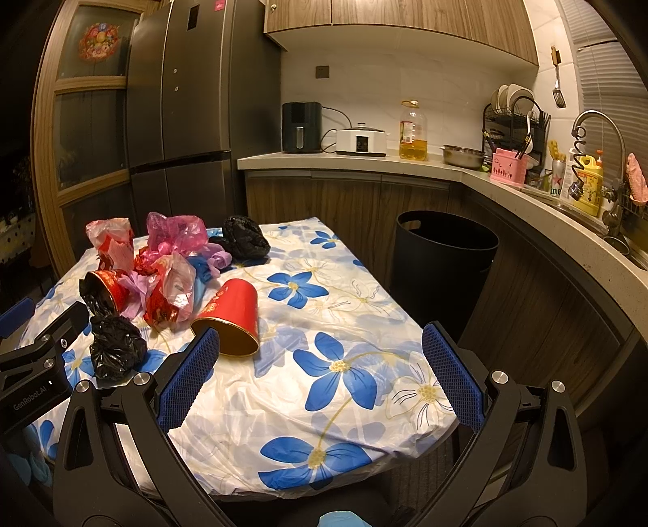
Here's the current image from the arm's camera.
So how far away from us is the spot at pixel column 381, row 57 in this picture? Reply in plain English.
Seen from the camera, the spot at pixel column 381, row 57 lies at a depth of 112.2 centimeters.
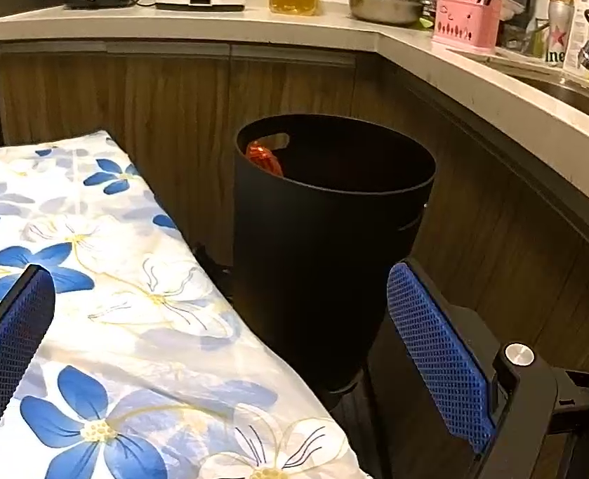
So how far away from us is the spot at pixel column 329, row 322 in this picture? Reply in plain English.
Seen from the camera, the spot at pixel column 329, row 322 lies at a depth of 46.8 centimeters.
